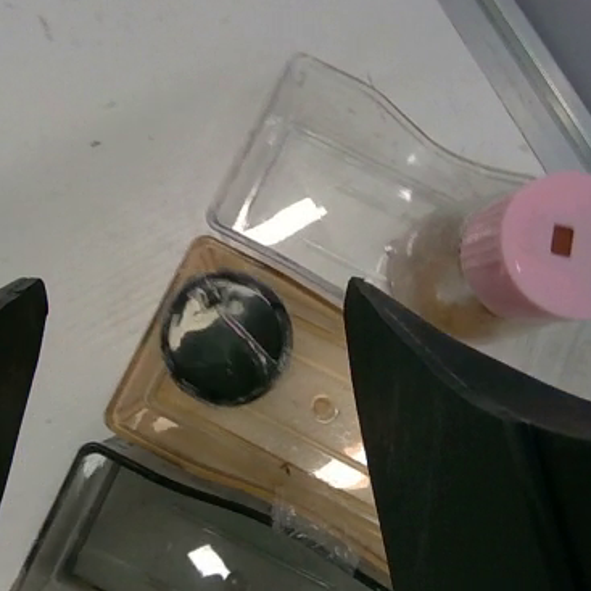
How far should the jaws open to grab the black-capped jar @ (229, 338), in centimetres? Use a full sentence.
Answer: Measured across, the black-capped jar @ (229, 338) comes to 3.8 centimetres.
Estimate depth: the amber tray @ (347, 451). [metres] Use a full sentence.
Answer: The amber tray @ (347, 451) is at a depth of 0.286 metres.
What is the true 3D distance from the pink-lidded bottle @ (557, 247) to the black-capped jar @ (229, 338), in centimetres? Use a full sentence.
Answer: The segment joining the pink-lidded bottle @ (557, 247) and the black-capped jar @ (229, 338) has a length of 10.4 centimetres.
